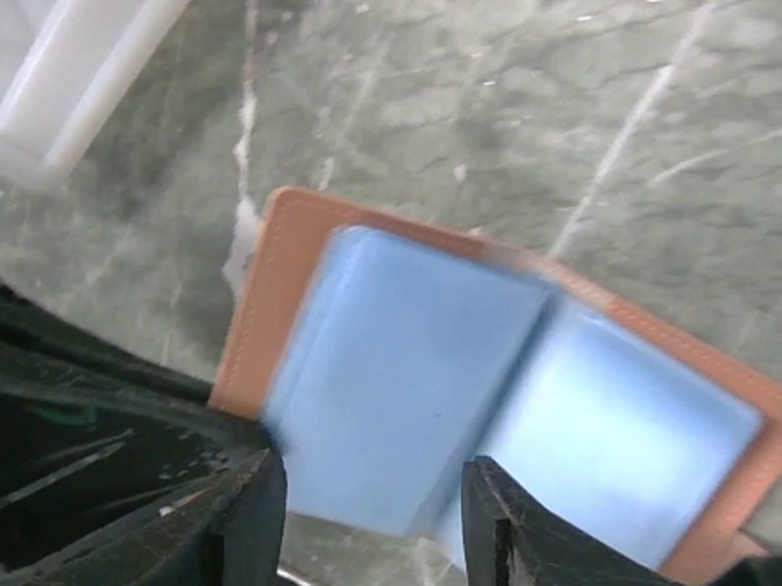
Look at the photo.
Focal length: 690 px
Estimate the distance from the fingertips to the blue pockets at (528, 390). Give it in inches.
2.4
